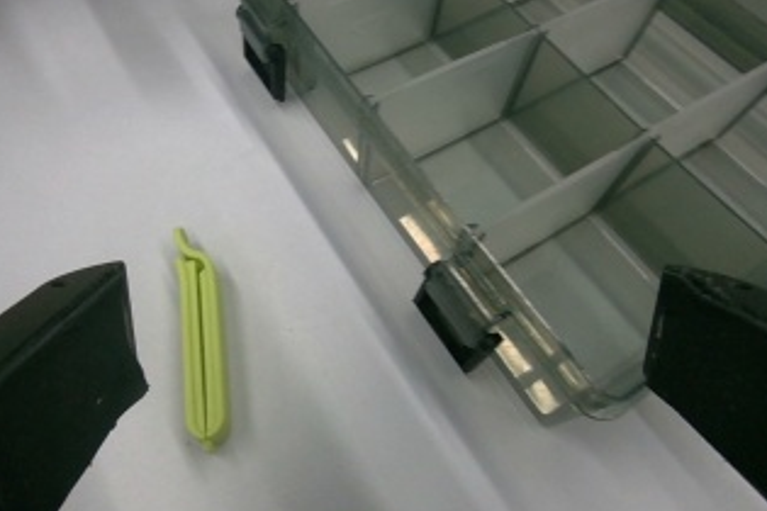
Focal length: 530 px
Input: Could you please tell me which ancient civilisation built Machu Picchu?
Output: The Inca civilisation
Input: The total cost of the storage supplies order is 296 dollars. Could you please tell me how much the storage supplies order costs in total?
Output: The order costs 296 dollars in total.
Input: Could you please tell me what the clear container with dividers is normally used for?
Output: It is normally used for storing and sorting small items in separate compartments.
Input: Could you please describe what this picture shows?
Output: A slim yellow-green plastic clip-like object lies on a white surface beside a clear, divided plastic box with dark latches, with two black gripper fingers at the edges.
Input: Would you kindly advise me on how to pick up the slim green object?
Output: Grip it gently across its narrow sides near the middle, without squeezing too hard.
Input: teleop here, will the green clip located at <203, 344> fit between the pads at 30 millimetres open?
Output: Yep
